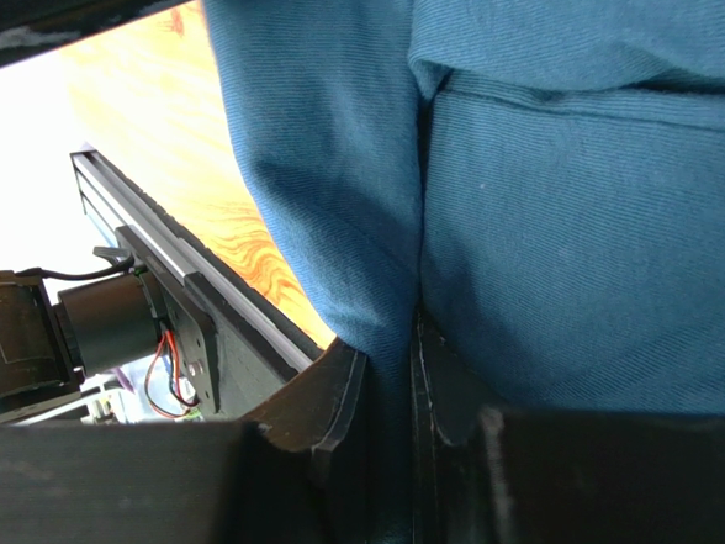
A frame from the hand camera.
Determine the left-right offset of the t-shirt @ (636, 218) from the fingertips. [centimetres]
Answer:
4.0 cm right
